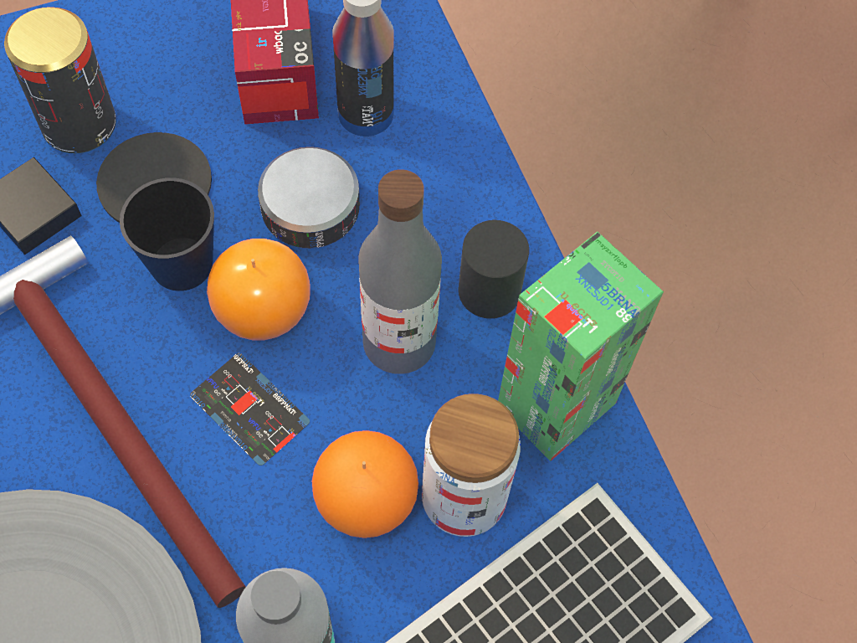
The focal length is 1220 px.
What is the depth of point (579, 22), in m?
2.121
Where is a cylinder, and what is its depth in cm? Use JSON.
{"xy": [492, 268], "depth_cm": 94.9}
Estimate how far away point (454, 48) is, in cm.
113.4
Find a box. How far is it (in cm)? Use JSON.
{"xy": [575, 343], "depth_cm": 78.5}
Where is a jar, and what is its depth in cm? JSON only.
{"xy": [469, 464], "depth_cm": 80.9}
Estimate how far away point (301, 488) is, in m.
0.941
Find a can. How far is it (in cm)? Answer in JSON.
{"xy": [309, 197], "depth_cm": 101.7}
